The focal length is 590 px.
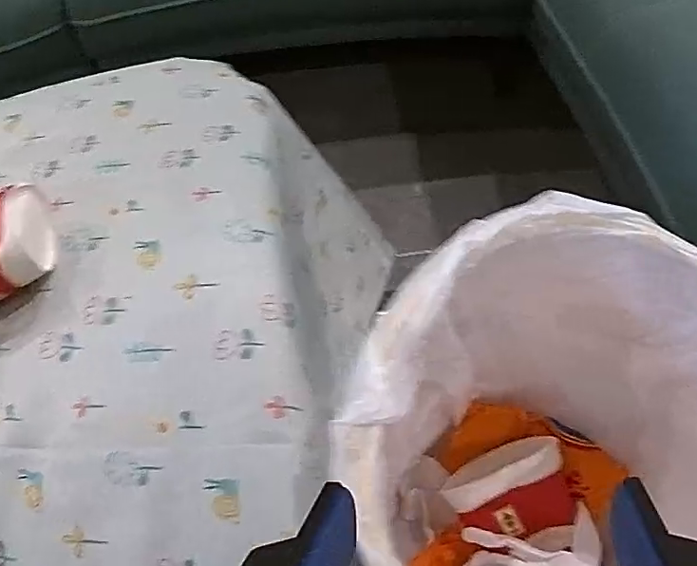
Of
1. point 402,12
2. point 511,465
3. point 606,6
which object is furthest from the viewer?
point 402,12

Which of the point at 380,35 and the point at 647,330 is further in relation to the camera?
the point at 380,35

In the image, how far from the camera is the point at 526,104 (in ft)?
3.452

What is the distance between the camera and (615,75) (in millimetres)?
587

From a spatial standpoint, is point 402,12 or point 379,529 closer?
point 379,529

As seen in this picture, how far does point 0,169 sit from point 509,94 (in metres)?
0.943

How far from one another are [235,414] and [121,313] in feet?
0.277

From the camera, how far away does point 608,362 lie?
35.5 cm

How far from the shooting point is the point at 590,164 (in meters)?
0.970

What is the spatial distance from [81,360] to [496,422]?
288 mm

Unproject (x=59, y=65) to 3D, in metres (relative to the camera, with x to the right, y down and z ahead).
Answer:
(-0.448, -0.326, 0.760)

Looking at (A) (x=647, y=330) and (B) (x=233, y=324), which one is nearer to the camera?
(B) (x=233, y=324)

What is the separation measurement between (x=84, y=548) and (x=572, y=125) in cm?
104.9

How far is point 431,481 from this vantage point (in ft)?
1.313

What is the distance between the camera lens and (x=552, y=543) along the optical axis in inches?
14.53

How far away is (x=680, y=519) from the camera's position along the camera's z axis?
329 mm

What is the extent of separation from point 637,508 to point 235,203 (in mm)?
271

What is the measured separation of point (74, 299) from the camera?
0.289m

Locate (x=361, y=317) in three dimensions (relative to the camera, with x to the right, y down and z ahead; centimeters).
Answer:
(1.1, 2.9, 49.3)

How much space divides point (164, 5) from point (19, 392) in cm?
62.9

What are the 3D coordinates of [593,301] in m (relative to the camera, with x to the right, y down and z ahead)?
(0.143, 0.010, 0.323)

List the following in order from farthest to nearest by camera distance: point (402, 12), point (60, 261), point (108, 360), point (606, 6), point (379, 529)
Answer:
point (402, 12)
point (606, 6)
point (60, 261)
point (108, 360)
point (379, 529)

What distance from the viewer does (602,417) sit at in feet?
1.247
